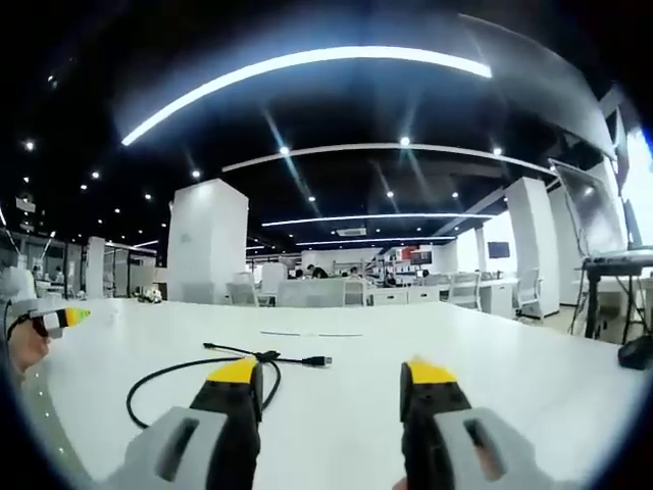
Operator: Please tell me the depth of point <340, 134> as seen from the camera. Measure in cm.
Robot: 271.4 cm or so.
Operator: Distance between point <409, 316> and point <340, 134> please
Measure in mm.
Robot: Around 2835 mm.
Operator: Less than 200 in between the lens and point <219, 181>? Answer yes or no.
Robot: Yes.
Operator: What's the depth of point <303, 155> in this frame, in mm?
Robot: I'd estimate 3195 mm.
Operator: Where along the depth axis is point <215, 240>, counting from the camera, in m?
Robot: It's roughly 2.845 m from the lens.
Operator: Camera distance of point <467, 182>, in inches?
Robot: Point <467, 182> sits about 143.6 in away.
